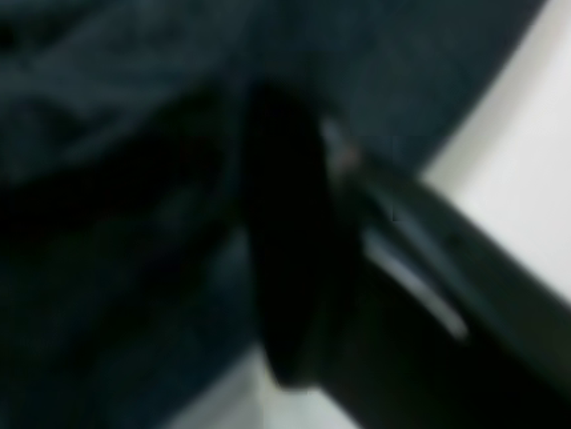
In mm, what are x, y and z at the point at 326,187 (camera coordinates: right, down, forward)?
(4, -3, 92)

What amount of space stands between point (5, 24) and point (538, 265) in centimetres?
11.2

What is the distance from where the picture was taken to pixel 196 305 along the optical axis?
0.121 metres

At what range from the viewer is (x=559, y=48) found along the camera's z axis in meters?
0.163

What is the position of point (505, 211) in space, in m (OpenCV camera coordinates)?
(0.039, -0.001, 0.152)

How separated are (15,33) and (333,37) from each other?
0.210 feet

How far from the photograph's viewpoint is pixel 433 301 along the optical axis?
7.8cm

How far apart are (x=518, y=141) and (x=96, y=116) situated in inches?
3.26

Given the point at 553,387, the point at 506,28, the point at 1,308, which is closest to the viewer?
the point at 553,387

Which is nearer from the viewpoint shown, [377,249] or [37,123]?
[377,249]

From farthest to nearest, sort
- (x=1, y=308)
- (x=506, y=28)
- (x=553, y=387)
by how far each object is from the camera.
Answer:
1. (x=506, y=28)
2. (x=1, y=308)
3. (x=553, y=387)

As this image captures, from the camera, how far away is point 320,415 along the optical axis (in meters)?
0.136

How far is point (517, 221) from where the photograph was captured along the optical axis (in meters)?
0.152

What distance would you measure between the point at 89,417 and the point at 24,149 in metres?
0.046

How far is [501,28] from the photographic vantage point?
0.161 metres

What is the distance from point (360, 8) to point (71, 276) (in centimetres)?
8.0

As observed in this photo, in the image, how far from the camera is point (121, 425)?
119 mm

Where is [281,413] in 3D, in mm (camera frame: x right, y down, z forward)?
(-2, 35, 134)

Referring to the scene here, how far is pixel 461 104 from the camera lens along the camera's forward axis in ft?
0.507

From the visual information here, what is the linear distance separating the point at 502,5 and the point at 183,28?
0.065 metres

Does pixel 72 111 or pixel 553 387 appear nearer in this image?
pixel 553 387

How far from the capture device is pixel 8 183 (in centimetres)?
11.4
